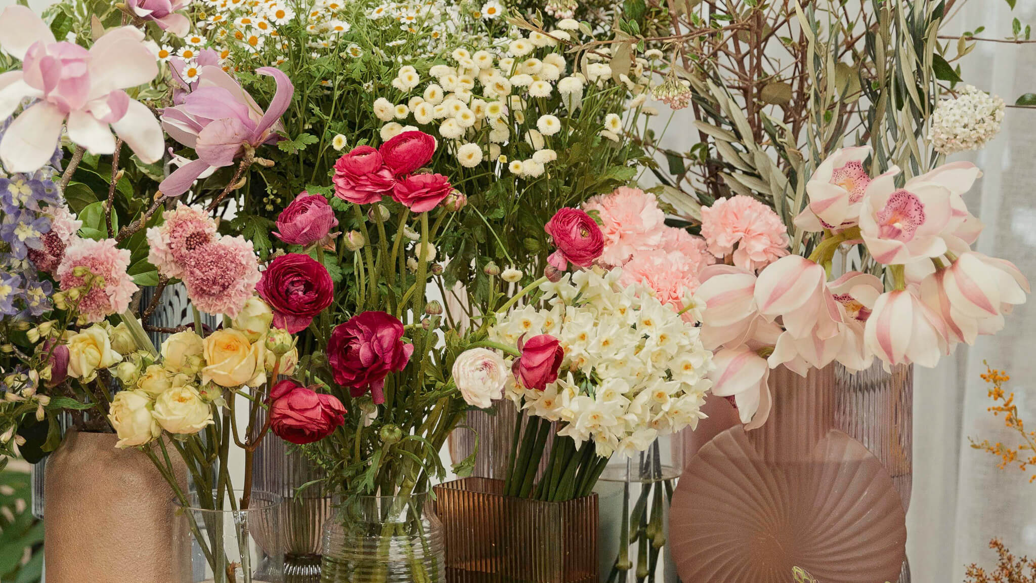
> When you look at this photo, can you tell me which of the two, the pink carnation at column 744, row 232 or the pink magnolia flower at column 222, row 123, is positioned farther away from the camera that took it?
pink carnation
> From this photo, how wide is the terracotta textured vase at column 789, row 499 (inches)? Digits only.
7.1
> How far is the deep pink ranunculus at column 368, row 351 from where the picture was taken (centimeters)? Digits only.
95.6
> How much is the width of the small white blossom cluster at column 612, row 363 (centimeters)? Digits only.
15.7
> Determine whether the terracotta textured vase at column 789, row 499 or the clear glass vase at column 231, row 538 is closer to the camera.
clear glass vase
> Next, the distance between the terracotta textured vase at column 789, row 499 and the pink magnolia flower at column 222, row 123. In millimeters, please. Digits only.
568
